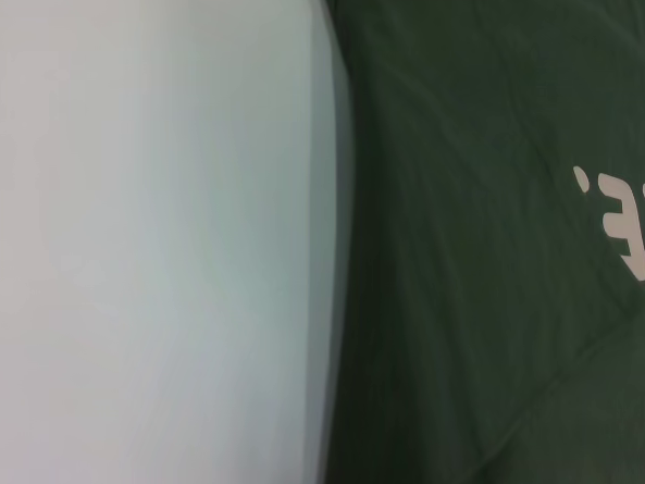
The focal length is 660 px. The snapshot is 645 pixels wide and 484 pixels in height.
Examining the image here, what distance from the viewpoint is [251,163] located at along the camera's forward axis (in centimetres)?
20.7

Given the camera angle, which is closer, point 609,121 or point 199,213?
point 199,213

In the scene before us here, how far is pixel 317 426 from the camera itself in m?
0.197

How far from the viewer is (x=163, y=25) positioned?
20.1 centimetres

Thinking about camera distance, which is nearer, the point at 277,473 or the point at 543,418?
the point at 277,473

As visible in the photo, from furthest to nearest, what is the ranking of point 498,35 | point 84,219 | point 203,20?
1. point 498,35
2. point 203,20
3. point 84,219

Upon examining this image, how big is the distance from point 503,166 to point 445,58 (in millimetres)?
50

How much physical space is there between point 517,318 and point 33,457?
0.168m

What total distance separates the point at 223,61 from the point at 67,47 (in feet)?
0.156

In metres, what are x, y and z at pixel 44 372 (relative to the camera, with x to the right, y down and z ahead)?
(-0.066, 0.031, 0.157)

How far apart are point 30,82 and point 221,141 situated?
54 mm

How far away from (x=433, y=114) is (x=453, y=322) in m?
0.080

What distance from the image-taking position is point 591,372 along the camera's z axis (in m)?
0.265

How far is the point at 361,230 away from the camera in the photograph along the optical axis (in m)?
0.225

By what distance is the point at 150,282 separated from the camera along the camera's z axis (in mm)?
178

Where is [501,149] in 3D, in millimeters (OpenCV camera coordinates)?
(74, -38, 275)

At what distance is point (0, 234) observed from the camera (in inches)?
6.28

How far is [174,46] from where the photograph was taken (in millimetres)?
201

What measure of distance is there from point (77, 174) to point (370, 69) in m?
0.115

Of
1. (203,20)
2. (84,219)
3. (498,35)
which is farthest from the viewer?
(498,35)

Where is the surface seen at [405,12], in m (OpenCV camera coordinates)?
(0.032, -0.090, 0.263)

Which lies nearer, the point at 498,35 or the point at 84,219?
the point at 84,219

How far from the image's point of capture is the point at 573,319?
10.54 inches
